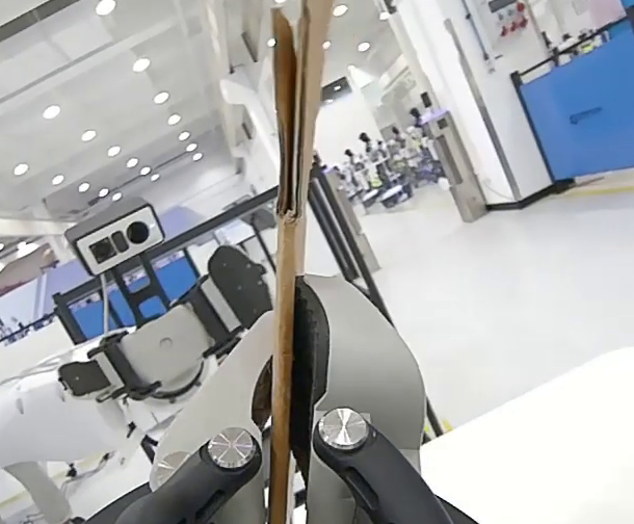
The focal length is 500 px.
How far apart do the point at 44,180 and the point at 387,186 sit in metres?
4.178

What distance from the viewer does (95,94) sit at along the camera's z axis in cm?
573.3

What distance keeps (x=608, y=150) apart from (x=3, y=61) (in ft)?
17.059

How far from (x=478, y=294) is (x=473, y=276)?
0.418 meters

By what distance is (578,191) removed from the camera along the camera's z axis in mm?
4332

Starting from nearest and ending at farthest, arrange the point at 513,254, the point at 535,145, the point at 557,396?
the point at 557,396, the point at 513,254, the point at 535,145

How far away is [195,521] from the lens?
0.073 meters

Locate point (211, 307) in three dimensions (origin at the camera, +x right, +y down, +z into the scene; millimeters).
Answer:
(-76, 33, 337)

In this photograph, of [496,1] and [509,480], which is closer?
[509,480]

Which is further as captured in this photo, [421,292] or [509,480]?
[421,292]

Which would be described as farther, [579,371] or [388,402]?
[579,371]

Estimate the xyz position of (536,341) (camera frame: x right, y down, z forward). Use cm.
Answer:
(98.6, 37.9, 228.0)

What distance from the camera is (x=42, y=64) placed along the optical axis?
4891mm

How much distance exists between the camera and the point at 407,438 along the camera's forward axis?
0.094 m

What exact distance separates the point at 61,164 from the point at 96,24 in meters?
2.045

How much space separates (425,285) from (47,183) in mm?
4915

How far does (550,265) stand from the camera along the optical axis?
3117 mm

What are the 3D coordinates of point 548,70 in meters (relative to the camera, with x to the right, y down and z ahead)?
(1.885, -1.577, 4.268)

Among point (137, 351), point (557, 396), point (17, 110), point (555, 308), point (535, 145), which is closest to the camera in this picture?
point (137, 351)

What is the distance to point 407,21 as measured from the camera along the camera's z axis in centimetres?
439.5

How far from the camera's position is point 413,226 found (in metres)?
5.533

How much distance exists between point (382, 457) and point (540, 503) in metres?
0.451

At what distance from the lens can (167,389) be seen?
13.39 inches
